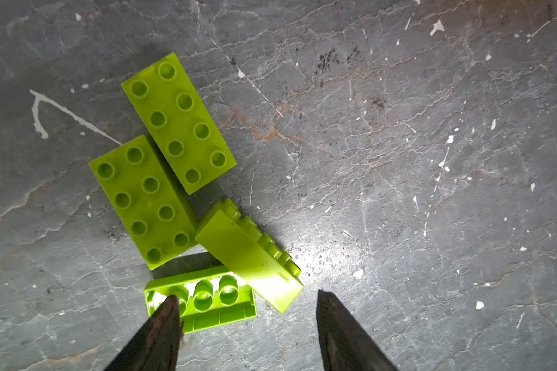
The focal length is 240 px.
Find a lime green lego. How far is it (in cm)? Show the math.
Pixel: (160, 91)
Edge pixels: (154, 139), (205, 108)
Size in pixels = √((205 - 154)² + (139 - 108)²) = 60 px
Actual size ≈ 3.1 cm
Depth = focal length · actual size / size in pixels = 240 · 3.1 / 60 = 12.4 cm
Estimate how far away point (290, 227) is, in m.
0.162
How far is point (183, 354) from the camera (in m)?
0.161
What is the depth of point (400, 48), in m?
0.159
